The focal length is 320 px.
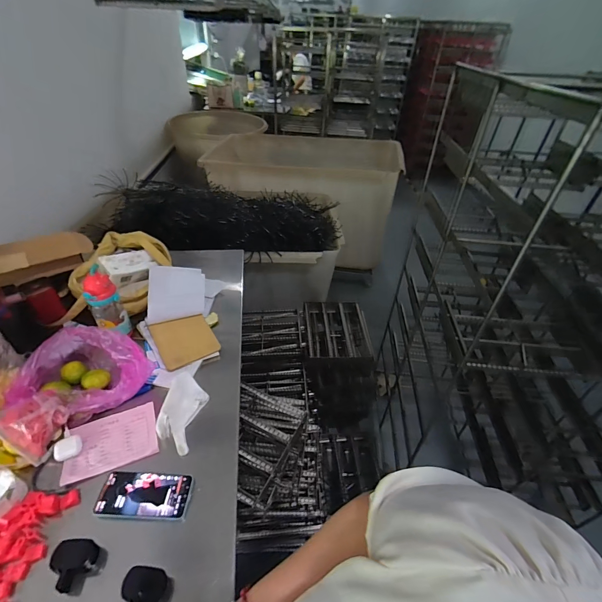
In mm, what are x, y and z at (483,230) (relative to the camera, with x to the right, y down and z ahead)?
(575, -221, 1017)

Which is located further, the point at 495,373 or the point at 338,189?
the point at 338,189

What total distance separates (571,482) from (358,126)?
7.493ft

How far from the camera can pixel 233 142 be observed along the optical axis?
256.2 cm

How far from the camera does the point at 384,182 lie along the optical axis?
1887 mm

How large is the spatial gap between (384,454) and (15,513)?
1.250m

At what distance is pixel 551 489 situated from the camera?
48.04 inches

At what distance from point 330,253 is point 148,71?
2.021 meters

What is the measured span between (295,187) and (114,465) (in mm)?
1778

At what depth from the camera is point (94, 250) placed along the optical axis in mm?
972

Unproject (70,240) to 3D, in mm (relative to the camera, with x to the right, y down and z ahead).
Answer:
(-645, -170, 906)

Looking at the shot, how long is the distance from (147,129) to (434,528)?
9.282 ft

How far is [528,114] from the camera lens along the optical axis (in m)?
0.768

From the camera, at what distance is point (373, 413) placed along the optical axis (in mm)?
1594

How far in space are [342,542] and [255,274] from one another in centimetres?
110.4

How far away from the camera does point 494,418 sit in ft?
4.209

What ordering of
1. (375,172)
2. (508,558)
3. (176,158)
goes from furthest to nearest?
(176,158) → (375,172) → (508,558)

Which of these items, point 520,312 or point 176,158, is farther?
point 176,158

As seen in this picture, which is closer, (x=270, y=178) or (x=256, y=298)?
(x=256, y=298)

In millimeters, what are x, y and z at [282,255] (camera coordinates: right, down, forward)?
(-78, -193, 1365)

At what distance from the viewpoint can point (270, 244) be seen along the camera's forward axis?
1438mm

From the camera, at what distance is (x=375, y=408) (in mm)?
1603

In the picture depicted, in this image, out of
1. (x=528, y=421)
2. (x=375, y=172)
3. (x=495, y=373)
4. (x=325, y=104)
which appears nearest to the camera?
(x=528, y=421)
